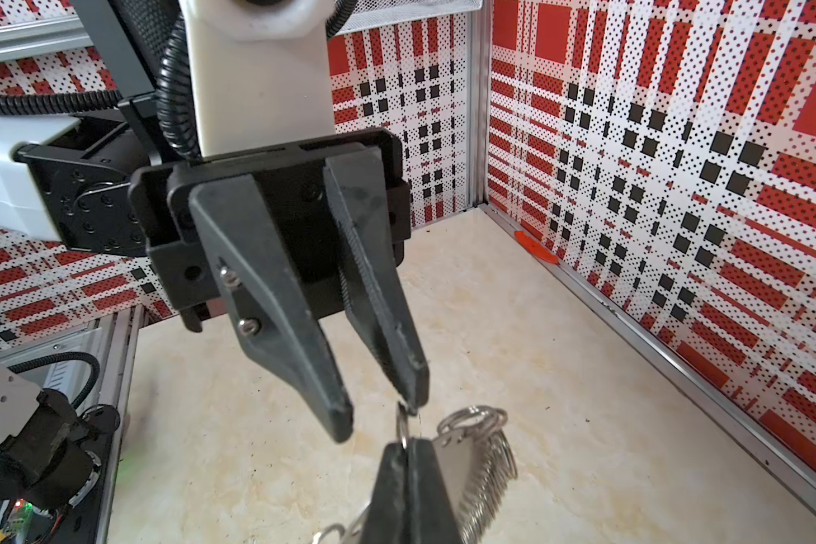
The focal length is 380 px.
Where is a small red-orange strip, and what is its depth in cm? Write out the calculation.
Pixel: (535, 247)
Edge pixels: (514, 231), (555, 264)
Apparent size = √((555 − 514)² + (264 − 231)²) = 53 px
Physical size ≈ 10.7 cm
Depth = focal length × physical size / apparent size = 380 × 10.7 / 53 = 76.7 cm
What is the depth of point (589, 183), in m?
0.614
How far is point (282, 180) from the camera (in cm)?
13.1
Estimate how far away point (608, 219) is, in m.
0.605
